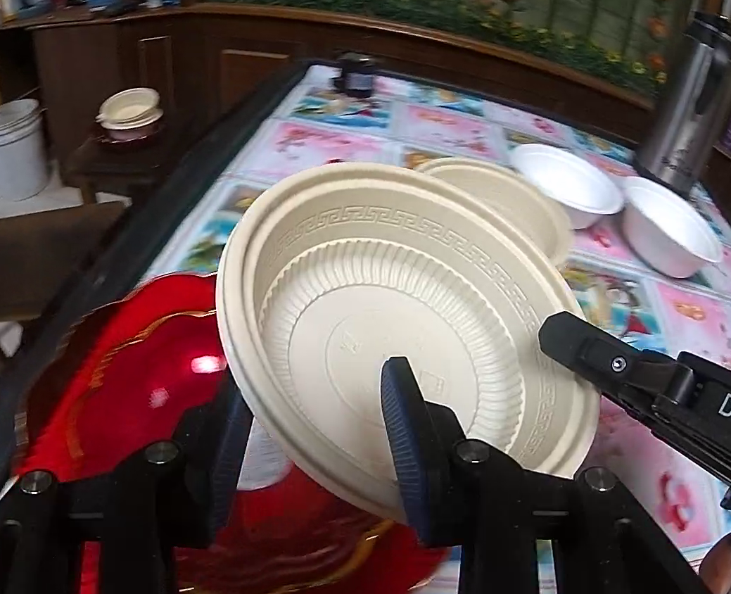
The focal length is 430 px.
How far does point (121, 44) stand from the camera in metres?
1.05

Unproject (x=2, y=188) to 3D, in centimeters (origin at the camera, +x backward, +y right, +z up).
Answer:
(-129.9, -150.5, 42.2)

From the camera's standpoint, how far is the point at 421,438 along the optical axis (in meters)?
0.09

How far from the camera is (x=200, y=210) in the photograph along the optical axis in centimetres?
33.9

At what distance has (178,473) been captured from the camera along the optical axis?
0.07 m

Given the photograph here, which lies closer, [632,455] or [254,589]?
[254,589]

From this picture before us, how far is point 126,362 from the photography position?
207 mm

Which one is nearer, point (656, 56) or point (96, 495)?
point (96, 495)

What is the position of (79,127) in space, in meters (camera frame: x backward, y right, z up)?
(-1.257, -1.045, 0.610)

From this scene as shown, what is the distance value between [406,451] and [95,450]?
0.16m

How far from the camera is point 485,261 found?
19.0cm

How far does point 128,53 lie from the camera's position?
3.581 ft

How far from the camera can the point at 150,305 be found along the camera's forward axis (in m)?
0.24

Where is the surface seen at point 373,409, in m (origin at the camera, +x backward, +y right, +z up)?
(-0.156, 0.004, -0.041)

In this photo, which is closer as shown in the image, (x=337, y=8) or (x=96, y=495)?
(x=96, y=495)

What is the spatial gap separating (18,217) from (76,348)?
728 mm

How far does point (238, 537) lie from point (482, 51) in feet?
4.42

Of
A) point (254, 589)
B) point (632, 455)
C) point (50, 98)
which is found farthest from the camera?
point (50, 98)

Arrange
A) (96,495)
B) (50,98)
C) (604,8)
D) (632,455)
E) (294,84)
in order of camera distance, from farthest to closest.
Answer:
1. (50,98)
2. (604,8)
3. (294,84)
4. (632,455)
5. (96,495)

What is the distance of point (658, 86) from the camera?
114.0cm

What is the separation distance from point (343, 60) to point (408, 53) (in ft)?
2.51

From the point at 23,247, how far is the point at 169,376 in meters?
0.67

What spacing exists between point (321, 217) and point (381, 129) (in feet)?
1.26
